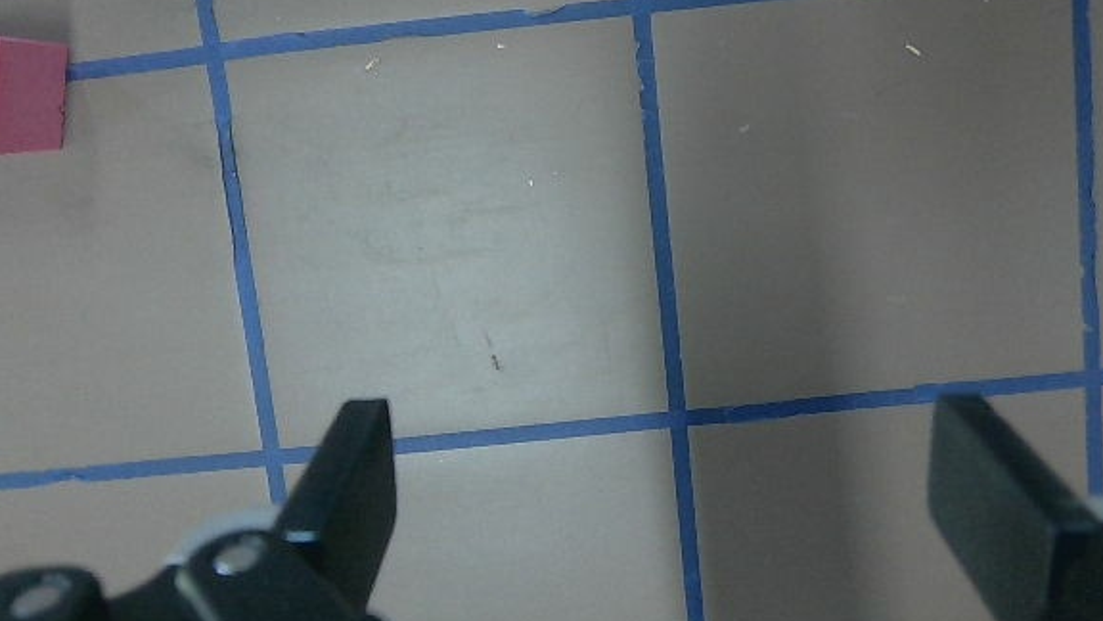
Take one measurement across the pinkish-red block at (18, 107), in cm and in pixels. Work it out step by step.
Actual size ≈ 5.8 cm
Endpoints: (18, 41), (18, 152)
Apparent size = 152 − 41 = 111 px
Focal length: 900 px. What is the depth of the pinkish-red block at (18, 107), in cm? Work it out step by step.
Depth = focal length × actual size ÷ apparent size = 900 × 5.8 ÷ 111 = 47.0 cm
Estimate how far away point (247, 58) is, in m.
0.503
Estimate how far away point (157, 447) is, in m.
0.533
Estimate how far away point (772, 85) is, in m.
0.502
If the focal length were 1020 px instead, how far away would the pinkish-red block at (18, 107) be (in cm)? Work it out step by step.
Depth = focal length × actual size ÷ apparent size = 1020 × 5.8 ÷ 111 = 53.3 cm
